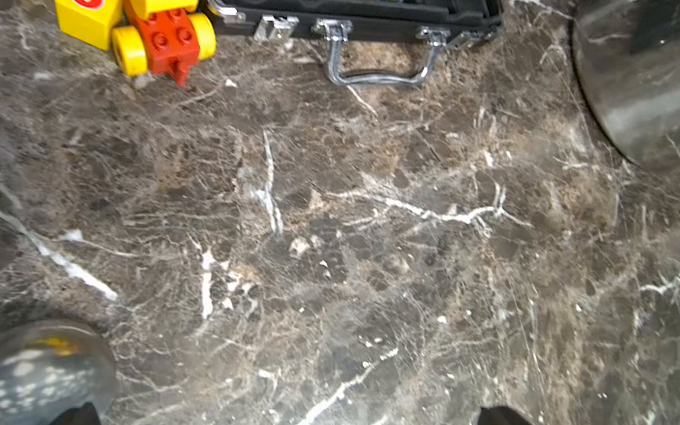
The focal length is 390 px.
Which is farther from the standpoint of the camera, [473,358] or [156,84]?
[473,358]

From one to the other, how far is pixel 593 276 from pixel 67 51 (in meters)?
0.513

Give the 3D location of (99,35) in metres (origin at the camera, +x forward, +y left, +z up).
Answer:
(0.221, 0.149, 0.102)

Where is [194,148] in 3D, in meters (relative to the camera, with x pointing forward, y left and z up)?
(0.254, 0.100, 0.041)

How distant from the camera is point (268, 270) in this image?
10.48 inches

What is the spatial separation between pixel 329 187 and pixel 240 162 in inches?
2.85

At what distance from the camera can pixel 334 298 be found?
28.9 cm

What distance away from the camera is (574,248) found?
446 millimetres

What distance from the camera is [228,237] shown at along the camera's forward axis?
0.255 metres

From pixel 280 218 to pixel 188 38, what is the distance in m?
0.127

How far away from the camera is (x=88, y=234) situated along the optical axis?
8.35 inches

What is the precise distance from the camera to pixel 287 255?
0.276m

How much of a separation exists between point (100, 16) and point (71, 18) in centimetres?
1.9

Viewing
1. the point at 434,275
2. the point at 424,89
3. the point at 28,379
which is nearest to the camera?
the point at 28,379

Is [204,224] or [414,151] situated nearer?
[204,224]

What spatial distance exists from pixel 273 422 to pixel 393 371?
0.098 meters

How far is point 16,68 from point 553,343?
1.552ft

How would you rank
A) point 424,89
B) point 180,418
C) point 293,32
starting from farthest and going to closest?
point 424,89
point 293,32
point 180,418

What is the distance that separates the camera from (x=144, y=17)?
211 mm

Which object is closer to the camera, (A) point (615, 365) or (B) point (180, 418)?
(B) point (180, 418)

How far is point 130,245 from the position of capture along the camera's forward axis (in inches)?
8.78

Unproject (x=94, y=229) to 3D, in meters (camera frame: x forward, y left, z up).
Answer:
(0.214, 0.146, -0.009)

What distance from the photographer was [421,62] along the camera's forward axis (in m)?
0.382
